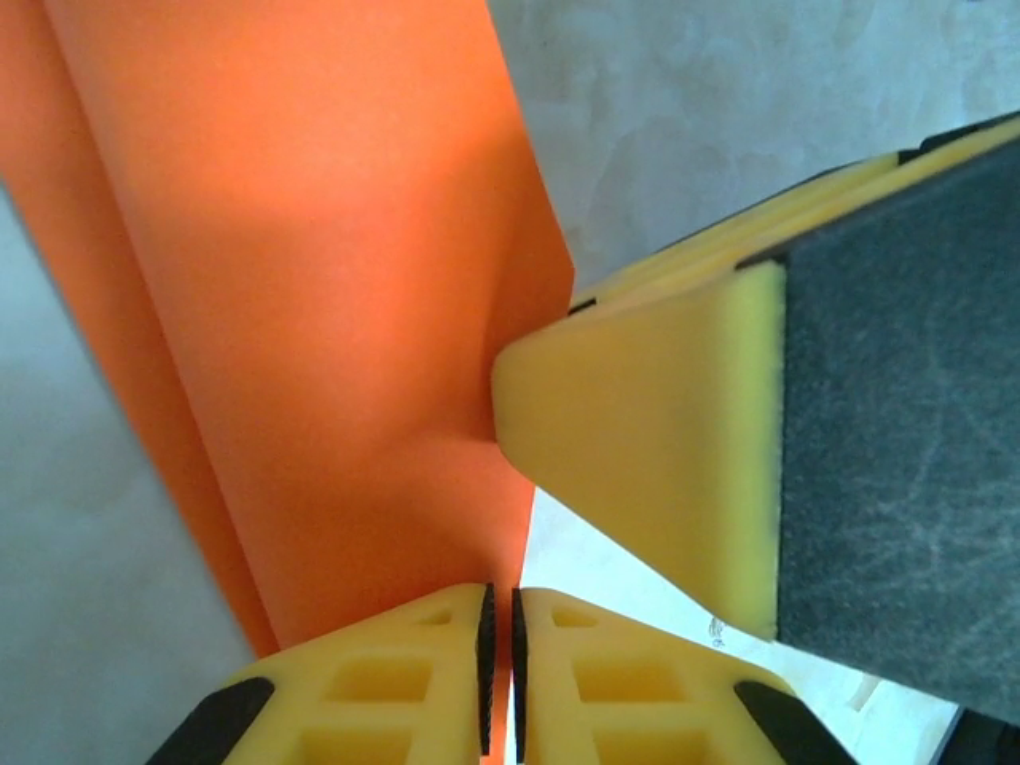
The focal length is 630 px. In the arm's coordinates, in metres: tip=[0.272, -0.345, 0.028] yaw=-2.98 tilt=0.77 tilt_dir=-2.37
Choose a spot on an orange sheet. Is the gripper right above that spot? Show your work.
Orange sheet: pixel (298, 287)
Spot straight below the gripper: (495, 611)
Error right in the image ≈ -0.030 m
Error up in the image ≈ 0.047 m
Image right, in the arm's axes = (cos(yaw), sin(yaw)) = (cos(-2.98), sin(-2.98)) = (-0.987, -0.161)
Image up, in the arm's axes = (-sin(yaw), cos(yaw)) = (0.161, -0.987)
Move = error right × image right + error up × image up = -0.030 × (-0.987, -0.161) + 0.047 × (0.161, -0.987) = (0.037, -0.042) m
New position = tip + move = (0.272, -0.345) + (0.037, -0.042) = (0.309, -0.387) m
Distance to move = √(0.037² + (-0.042)²) = 0.056 m
Lined up (within 0.02 m)? 0.056 ≥ 0.02, so no
